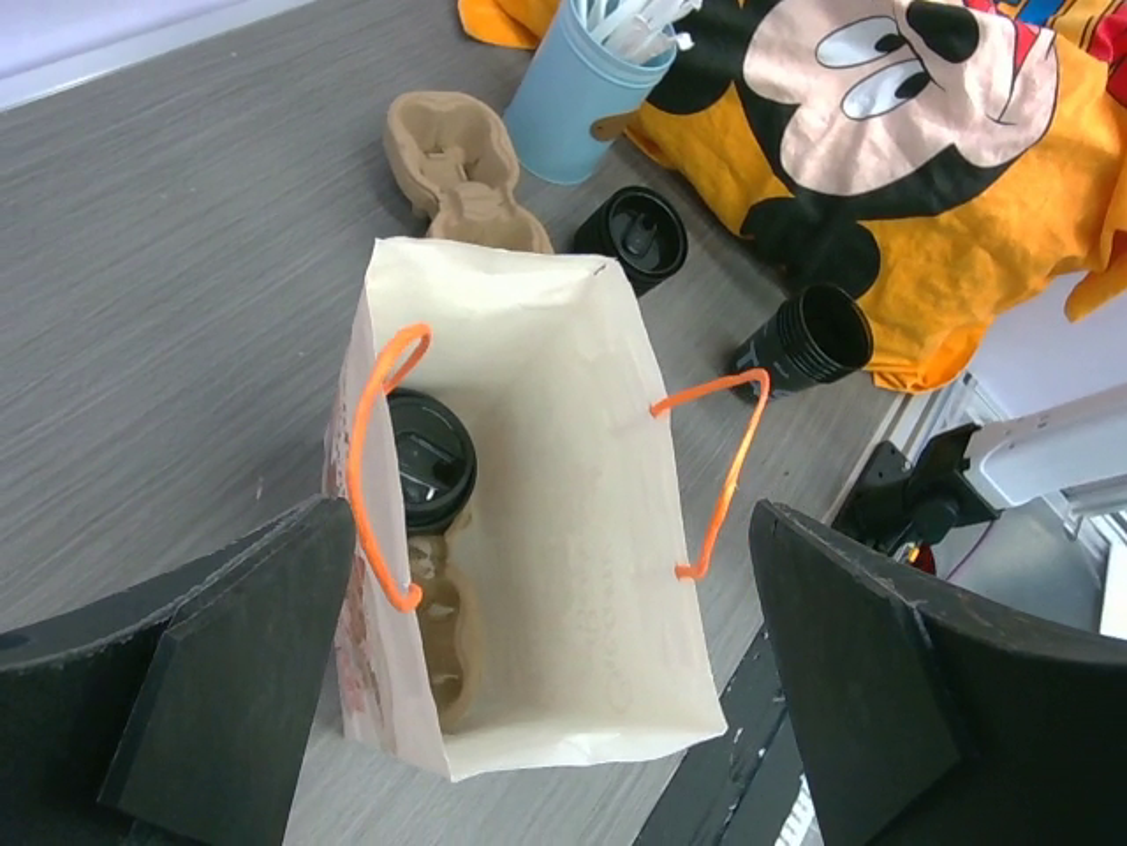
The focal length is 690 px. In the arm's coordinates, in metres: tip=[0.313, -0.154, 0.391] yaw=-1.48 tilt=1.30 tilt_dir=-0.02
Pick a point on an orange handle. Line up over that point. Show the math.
Orange handle: pixel (687, 571)
Going straight down, the gripper lands at: (334, 654)
Gap right in the image ≈ 0.107 m
Gap up in the image ≈ 0.015 m
Image right, in the arm's axes = (cos(yaw), sin(yaw)) = (cos(-1.48), sin(-1.48)) = (0.091, -0.996)
Image up, in the arm's axes = (-sin(yaw), cos(yaw)) = (0.996, 0.091)
Move = gap right × image right + gap up × image up = 0.107 × (0.091, -0.996) + 0.015 × (0.996, 0.091) = (0.025, -0.105) m
New position = tip + move = (0.313, -0.154) + (0.025, -0.105) = (0.338, -0.259) m
Length of the move = √(0.025² + (-0.105)²) = 0.108 m
Already lined up (within 0.02 m)? 0.108 ≥ 0.02, so no
